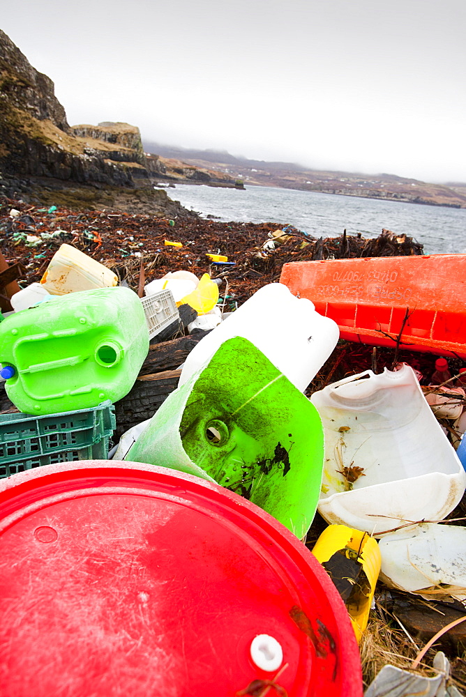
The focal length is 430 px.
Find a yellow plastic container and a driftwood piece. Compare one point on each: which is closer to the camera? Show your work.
Yellow plastic container: pixel (351, 569), depth ≈ 64.2 cm
Driftwood piece: pixel (169, 353), depth ≈ 113.1 cm
Depths: 64.2 < 113.1
Closer to the camera: yellow plastic container
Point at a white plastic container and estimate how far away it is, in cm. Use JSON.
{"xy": [274, 334], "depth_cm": 83.8}
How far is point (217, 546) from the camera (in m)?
0.46
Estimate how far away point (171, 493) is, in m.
0.51
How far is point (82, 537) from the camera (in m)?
0.44
